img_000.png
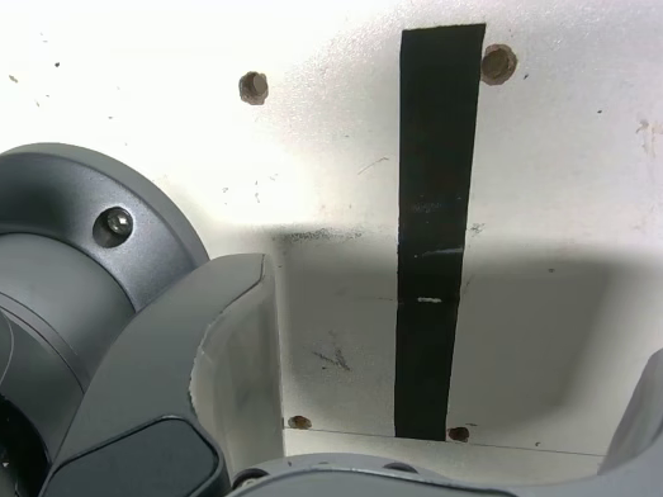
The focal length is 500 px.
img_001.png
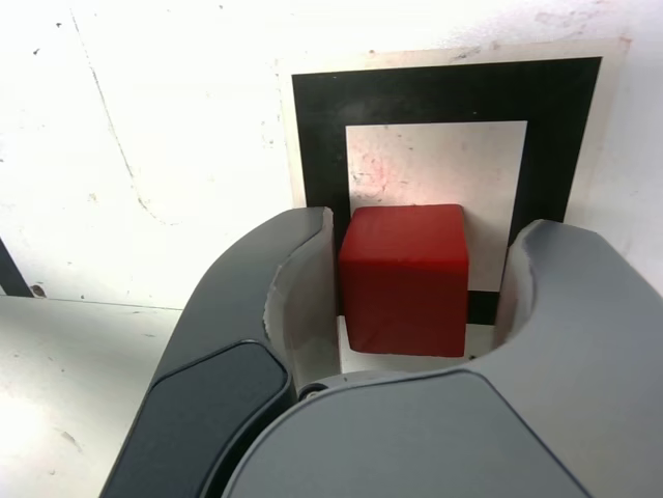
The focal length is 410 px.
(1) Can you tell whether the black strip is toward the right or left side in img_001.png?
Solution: left
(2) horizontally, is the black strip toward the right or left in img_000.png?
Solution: right
